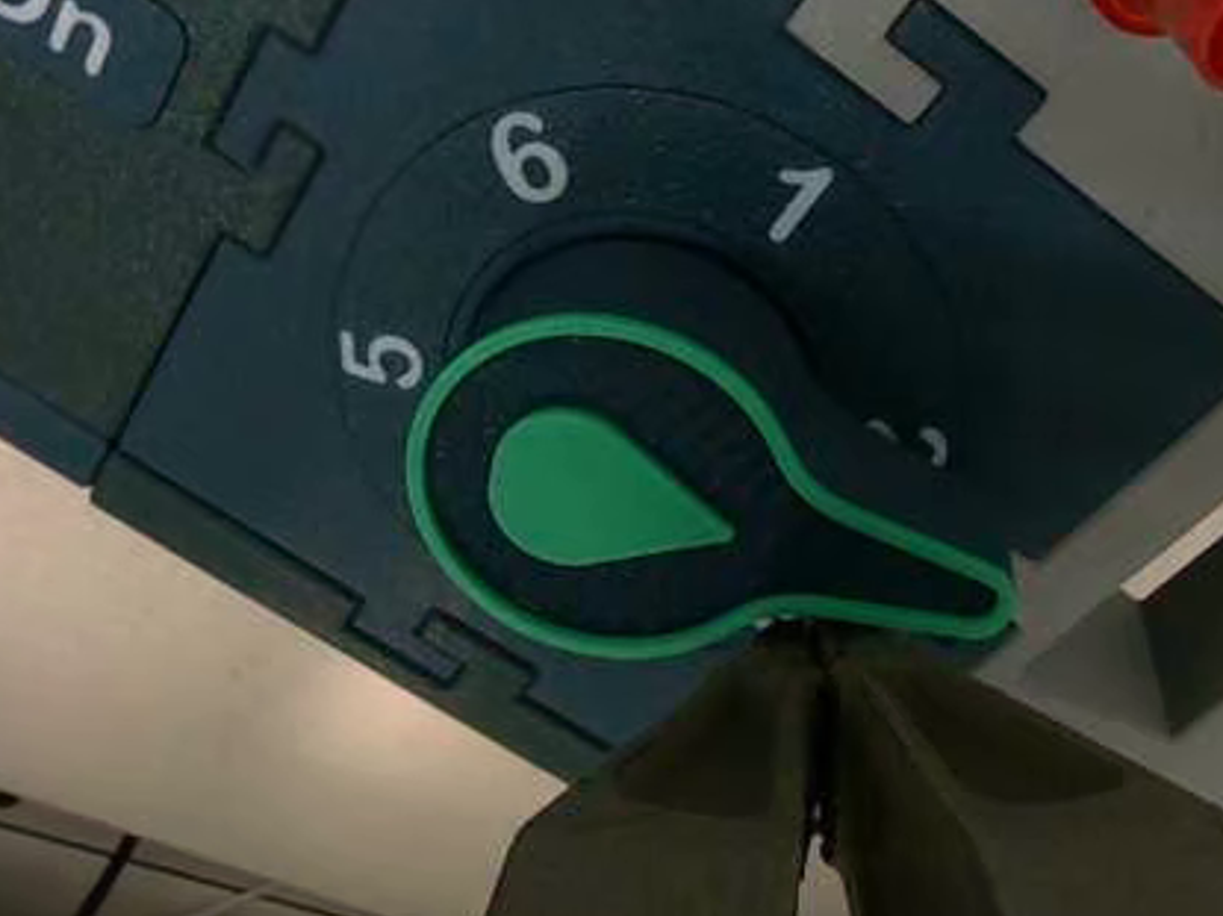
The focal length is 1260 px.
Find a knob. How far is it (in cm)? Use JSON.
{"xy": [632, 490], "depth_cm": 12.5}
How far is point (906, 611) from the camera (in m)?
0.13
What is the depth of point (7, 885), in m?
0.47
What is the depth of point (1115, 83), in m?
0.12
